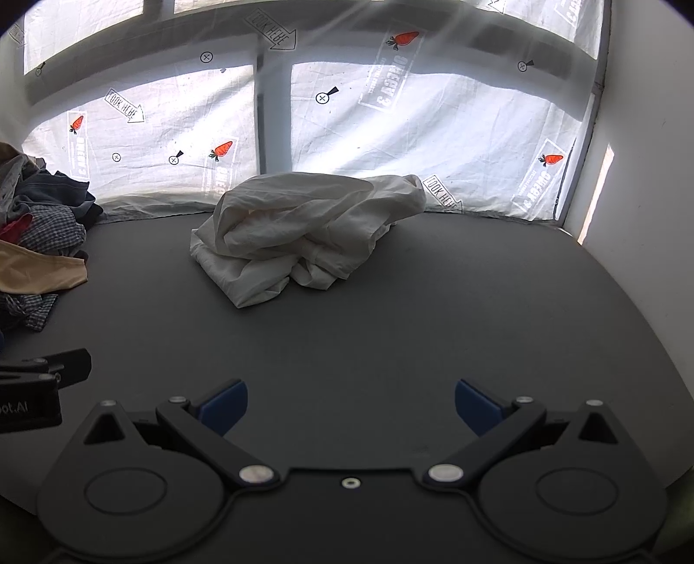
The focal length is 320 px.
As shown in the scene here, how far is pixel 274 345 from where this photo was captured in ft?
1.444

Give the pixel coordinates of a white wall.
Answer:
(642, 195)

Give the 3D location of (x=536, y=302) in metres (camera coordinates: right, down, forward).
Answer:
(0.350, 0.002, 0.550)

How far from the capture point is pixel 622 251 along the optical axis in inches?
23.43

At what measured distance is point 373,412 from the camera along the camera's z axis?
373 mm

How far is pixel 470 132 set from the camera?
667 millimetres

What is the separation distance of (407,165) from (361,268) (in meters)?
0.322

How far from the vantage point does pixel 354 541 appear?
1.57 inches

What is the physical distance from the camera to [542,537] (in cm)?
3.4

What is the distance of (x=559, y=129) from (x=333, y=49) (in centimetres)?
59.3

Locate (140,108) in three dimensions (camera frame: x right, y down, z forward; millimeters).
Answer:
(-517, -468, 553)

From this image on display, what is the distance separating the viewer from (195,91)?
0.554m

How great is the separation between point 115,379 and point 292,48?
0.688 meters

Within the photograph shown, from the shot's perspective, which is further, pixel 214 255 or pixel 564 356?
pixel 214 255

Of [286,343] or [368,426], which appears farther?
[286,343]

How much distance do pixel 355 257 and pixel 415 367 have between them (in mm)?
207

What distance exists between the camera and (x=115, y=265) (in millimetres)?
564

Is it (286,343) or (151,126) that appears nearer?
(286,343)
